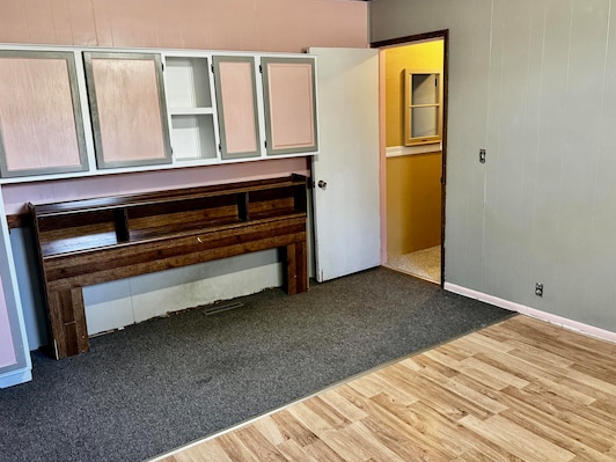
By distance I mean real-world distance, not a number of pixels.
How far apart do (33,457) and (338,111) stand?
3.21m

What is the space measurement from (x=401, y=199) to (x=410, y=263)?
25.8 inches

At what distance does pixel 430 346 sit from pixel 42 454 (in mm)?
2206

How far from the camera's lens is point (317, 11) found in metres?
4.20

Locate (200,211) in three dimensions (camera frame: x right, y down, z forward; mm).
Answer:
(-822, -151, 3880)

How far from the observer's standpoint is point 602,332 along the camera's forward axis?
3.22m

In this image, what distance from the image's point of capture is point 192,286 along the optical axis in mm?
3943

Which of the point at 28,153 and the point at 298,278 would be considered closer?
the point at 28,153

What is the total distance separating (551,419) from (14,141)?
10.6 ft

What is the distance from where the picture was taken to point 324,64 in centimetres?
411

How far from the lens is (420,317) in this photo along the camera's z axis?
3.66 meters

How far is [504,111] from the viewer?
3.51 m

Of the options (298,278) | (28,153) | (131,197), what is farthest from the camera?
(298,278)

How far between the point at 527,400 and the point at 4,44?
134 inches

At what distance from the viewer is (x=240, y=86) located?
364 cm

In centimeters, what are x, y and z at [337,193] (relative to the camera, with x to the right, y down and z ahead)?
(26, -32, 439)

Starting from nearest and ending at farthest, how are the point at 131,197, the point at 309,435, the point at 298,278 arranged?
the point at 309,435, the point at 131,197, the point at 298,278

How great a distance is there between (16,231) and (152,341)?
3.65 ft

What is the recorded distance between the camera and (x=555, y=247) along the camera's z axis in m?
3.38

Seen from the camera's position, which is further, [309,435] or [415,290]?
[415,290]

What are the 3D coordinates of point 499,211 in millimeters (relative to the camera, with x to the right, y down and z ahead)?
(1392, -143, 3676)

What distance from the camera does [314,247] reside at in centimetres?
443

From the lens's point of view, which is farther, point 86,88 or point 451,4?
point 451,4
